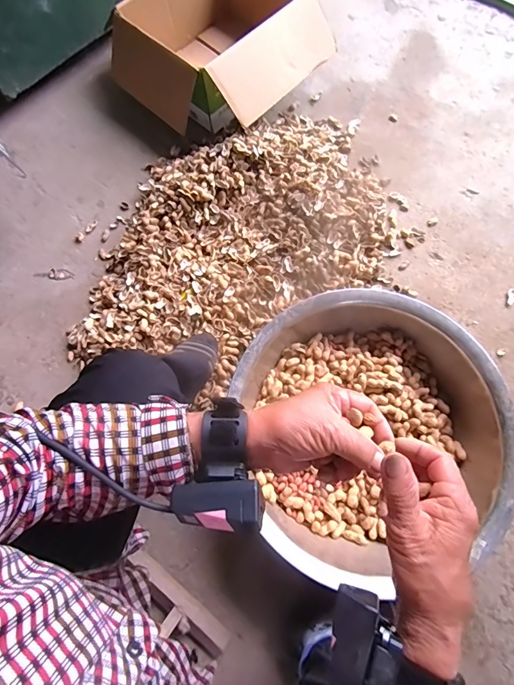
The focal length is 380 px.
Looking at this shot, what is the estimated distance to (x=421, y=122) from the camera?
0.91 metres

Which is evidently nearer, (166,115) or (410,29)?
(166,115)

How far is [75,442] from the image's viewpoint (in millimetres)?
292

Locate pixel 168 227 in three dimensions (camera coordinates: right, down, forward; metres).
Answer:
(-0.191, -0.248, 0.800)

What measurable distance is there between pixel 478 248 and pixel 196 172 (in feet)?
2.11

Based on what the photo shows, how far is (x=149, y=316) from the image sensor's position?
0.76 m

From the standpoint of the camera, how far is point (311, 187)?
2.605 ft

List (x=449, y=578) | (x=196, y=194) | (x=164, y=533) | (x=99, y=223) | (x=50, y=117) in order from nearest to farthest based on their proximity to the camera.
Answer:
1. (x=449, y=578)
2. (x=164, y=533)
3. (x=196, y=194)
4. (x=99, y=223)
5. (x=50, y=117)

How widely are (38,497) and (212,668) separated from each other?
28.5 cm

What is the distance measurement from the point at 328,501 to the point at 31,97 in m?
1.22

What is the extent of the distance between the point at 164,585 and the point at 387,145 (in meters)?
1.03

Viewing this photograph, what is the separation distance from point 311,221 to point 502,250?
434 mm

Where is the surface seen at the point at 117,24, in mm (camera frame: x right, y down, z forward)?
(-312, -710, 801)

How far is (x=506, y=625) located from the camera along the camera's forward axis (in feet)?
2.08

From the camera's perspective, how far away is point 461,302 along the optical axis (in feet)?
2.64

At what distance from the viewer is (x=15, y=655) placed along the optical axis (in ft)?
0.68

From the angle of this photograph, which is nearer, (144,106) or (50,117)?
(144,106)

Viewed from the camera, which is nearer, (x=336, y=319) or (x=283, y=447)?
(x=283, y=447)

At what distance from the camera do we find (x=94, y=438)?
298 mm

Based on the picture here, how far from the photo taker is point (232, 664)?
63.4cm

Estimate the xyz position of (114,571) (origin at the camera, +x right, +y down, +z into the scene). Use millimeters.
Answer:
(-143, 229, 400)

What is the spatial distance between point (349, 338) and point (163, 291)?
15.06 inches

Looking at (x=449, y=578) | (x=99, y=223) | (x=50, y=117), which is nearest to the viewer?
(x=449, y=578)
